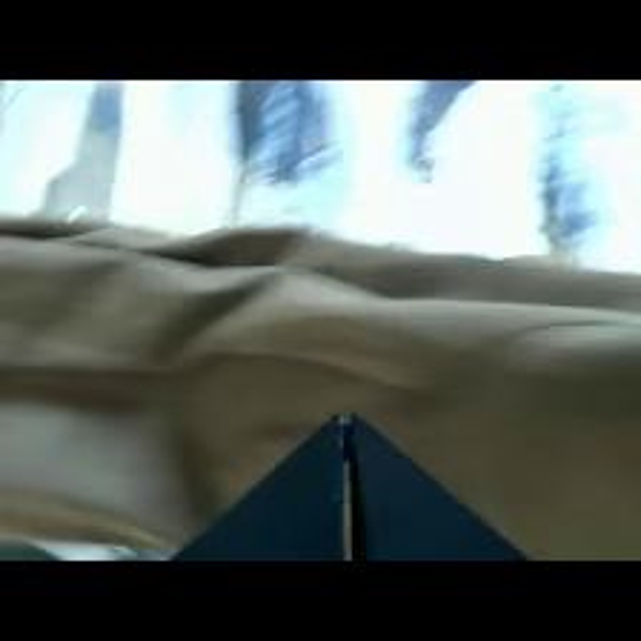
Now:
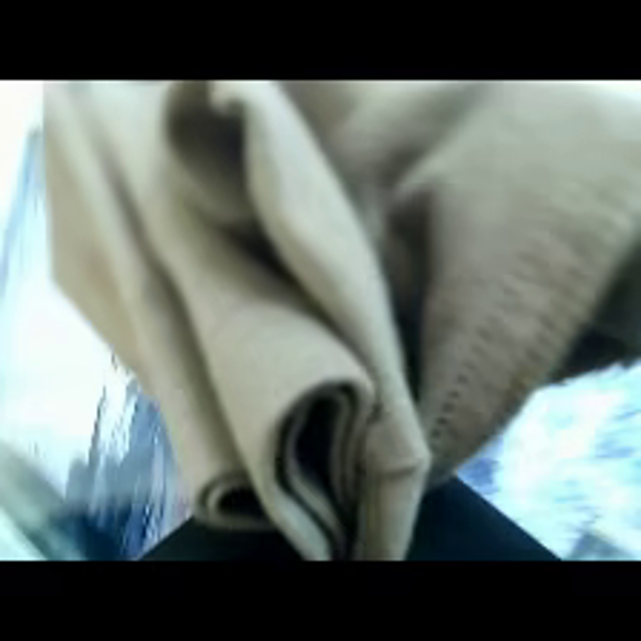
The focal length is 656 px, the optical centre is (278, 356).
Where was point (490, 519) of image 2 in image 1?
on the gripper
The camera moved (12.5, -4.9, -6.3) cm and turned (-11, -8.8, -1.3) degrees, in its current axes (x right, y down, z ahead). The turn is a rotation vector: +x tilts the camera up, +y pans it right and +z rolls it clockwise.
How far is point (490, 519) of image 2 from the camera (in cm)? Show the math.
Same point in image 1: it moves with the camera, so can't triangulate
Depth ≈ 11.1 cm
